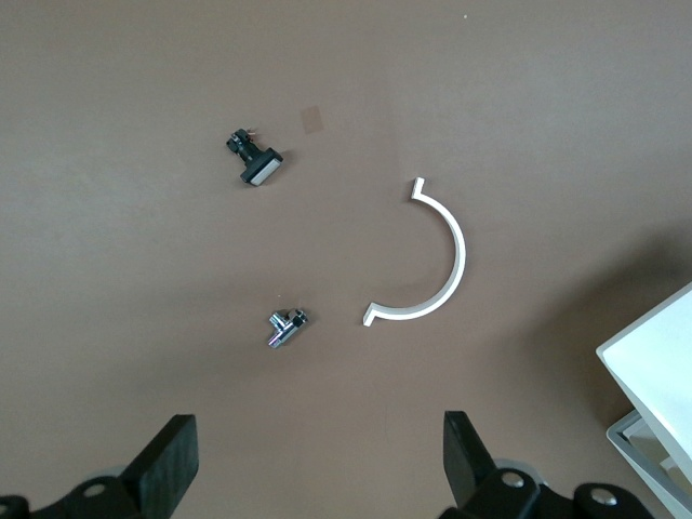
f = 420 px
Input: Estimate the camera's range to the spot at (627, 106). Use a full sentence.
Output: Looking through the camera, the spot at (627, 106) is about 19.5 inches away.
Input: What depth would a depth sensor at the camera report for the spot at (205, 398)? Use a full sentence.
Output: The range from the camera to the spot at (205, 398) is 22.5 inches.
Input: How far is the spot at (285, 335) located from the spot at (117, 21)? Use a full sentence.
Output: Taking depth into account, the spot at (285, 335) and the spot at (117, 21) are 16.9 inches apart.
Input: is the spot at (50, 425) further away than 60 inches from cam
Output: no
Input: From this vantage point, how far off is the spot at (285, 335)? Use a full sentence.
Output: The camera's distance to the spot at (285, 335) comes out to 21.1 inches.
Input: Determine the distance from the spot at (627, 106) to the spot at (205, 398). Use a full sentence.
Output: distance from the spot at (627, 106) to the spot at (205, 398) is roughly 25.6 inches
